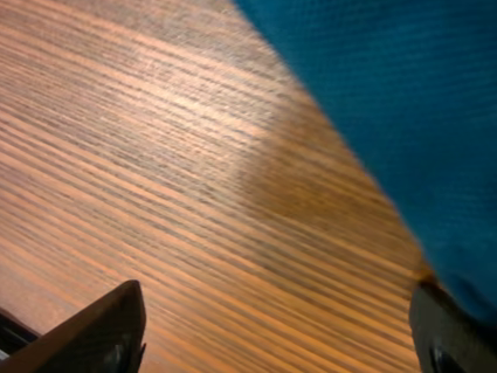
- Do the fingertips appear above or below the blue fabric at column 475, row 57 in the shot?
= below
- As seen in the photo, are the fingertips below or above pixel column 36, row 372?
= above
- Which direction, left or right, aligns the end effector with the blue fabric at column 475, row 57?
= right
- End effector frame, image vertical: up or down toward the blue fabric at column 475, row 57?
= up
